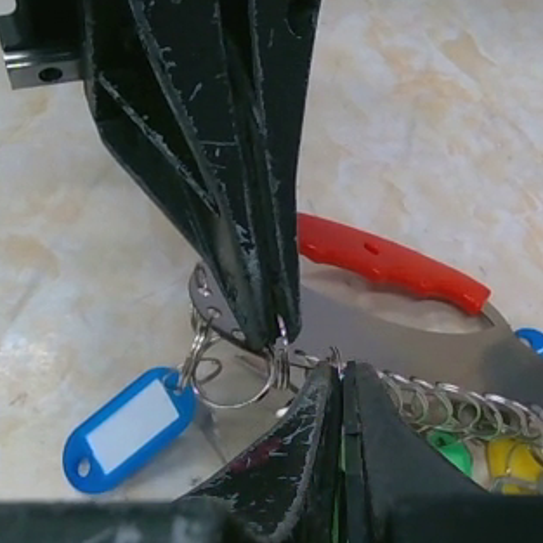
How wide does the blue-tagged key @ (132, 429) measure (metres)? 0.022 m
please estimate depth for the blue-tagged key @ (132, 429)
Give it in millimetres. 204 mm
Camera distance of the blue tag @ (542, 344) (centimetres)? 27.7 cm
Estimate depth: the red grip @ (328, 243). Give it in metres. 0.267 m
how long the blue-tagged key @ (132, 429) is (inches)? 1.6 in
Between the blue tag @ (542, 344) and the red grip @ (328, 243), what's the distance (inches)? 3.8 in
